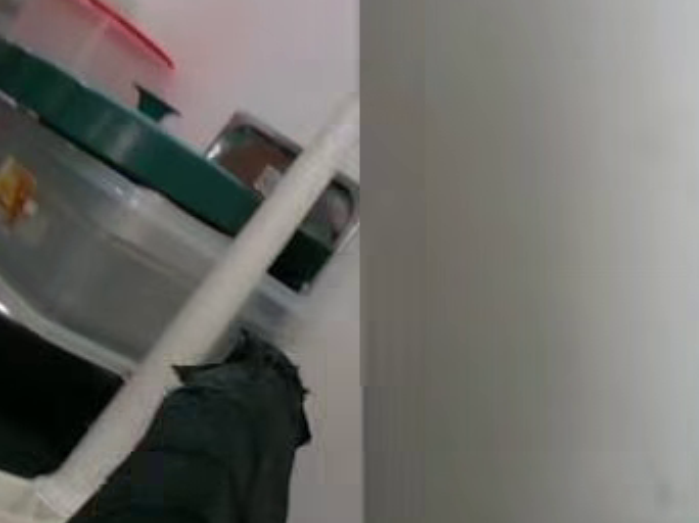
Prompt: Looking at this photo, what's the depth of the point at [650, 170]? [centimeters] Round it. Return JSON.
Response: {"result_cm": 6}

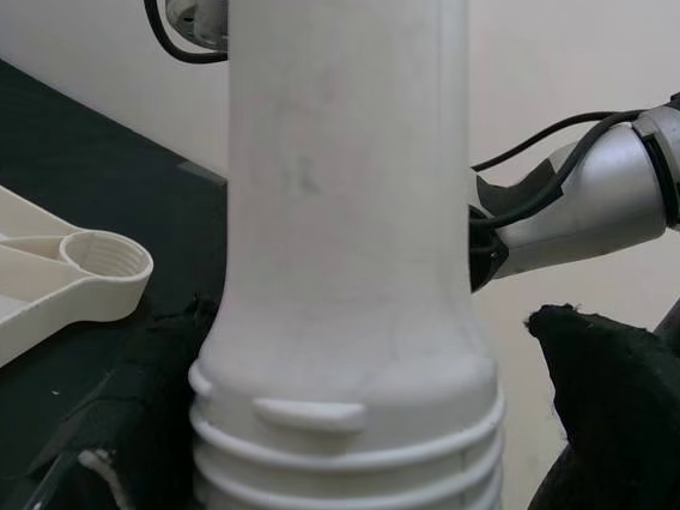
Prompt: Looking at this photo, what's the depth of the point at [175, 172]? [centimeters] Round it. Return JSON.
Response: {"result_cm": 57}

